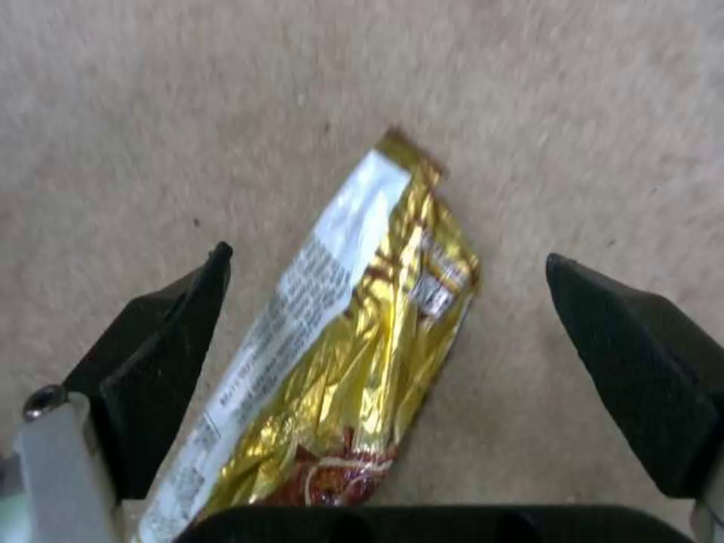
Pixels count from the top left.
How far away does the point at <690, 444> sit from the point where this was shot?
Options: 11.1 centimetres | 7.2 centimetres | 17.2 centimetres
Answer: 7.2 centimetres
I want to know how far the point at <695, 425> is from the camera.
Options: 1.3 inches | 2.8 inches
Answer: 2.8 inches
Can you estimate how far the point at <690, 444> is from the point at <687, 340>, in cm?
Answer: 1.7 centimetres
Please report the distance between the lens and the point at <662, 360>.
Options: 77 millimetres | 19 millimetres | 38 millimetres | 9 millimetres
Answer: 77 millimetres
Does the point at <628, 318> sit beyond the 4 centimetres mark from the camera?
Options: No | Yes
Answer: Yes
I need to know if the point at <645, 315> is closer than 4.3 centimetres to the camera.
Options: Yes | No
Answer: No
